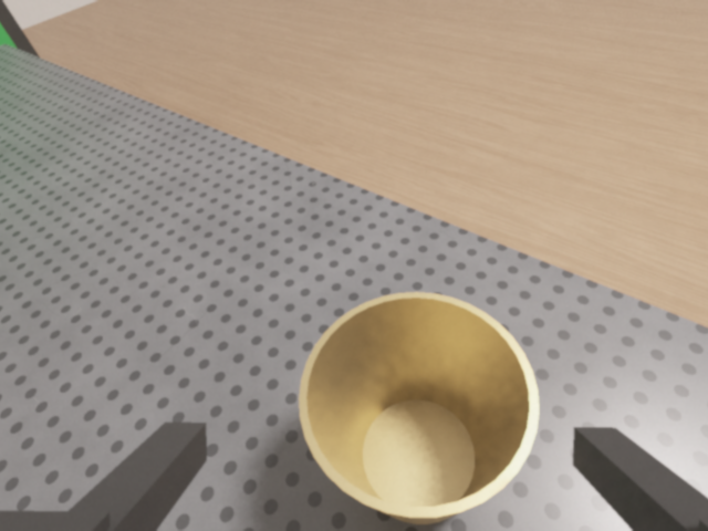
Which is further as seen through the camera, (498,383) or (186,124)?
(186,124)

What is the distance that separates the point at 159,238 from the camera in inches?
14.42

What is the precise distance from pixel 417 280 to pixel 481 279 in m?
0.044

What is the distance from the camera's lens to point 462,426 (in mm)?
228

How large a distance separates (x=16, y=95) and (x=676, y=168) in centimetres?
182.6

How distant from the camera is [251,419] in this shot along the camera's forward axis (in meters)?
0.250

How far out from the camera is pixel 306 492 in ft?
0.724

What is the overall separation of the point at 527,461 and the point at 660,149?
1.790 meters

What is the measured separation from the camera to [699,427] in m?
0.216

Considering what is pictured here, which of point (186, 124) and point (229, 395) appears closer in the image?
point (229, 395)

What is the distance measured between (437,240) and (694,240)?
135.4 centimetres

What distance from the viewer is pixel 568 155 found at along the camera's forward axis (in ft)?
5.316

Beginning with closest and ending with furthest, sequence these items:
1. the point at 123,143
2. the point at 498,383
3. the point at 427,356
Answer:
1. the point at 498,383
2. the point at 427,356
3. the point at 123,143

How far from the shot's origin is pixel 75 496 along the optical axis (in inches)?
9.25

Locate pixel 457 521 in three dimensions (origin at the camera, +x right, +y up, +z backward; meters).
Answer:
(0.049, -0.120, -0.204)

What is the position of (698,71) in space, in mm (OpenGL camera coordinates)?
(1527, 861, -1896)

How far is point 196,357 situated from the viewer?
0.283 metres
